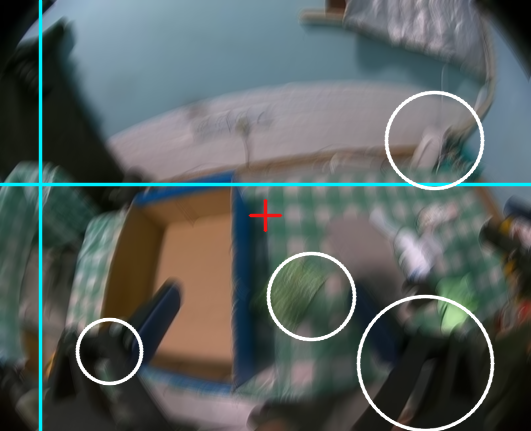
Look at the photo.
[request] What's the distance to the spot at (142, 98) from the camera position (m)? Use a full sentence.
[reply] Seen from the camera, the spot at (142, 98) lies at a depth of 0.639 m.
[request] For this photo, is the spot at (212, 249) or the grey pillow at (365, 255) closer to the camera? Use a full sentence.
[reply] Of the spot at (212, 249) and the grey pillow at (365, 255), the one in front from the camera's view is the grey pillow at (365, 255).
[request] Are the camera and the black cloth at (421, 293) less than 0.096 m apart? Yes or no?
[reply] no
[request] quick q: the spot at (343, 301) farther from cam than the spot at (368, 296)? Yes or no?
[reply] yes
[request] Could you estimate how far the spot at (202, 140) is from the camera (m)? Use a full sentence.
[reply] The depth of the spot at (202, 140) is 0.872 m.
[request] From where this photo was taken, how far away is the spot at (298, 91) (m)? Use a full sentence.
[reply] The distance between the camera and the spot at (298, 91) comes out to 0.699 m.
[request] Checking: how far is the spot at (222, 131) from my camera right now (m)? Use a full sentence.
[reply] In camera coordinates, the spot at (222, 131) has a depth of 0.842 m.
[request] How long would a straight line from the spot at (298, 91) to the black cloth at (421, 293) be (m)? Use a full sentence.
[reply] The 3D distance between the spot at (298, 91) and the black cloth at (421, 293) comes to 0.799 m.
